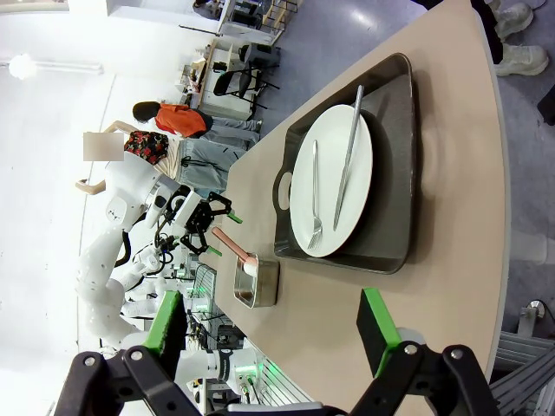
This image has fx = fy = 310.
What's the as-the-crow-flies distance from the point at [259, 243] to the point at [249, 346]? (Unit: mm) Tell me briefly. Somewhere around 567 mm.
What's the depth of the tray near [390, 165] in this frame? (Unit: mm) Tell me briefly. It's about 398 mm away.
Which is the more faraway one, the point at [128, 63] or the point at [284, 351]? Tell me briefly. Farther: the point at [128, 63]
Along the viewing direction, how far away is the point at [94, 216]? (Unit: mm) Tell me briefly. 4248 mm from the camera.
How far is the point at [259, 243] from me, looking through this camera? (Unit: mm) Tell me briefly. About 858 mm.
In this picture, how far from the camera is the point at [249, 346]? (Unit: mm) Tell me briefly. 1192 mm or so.
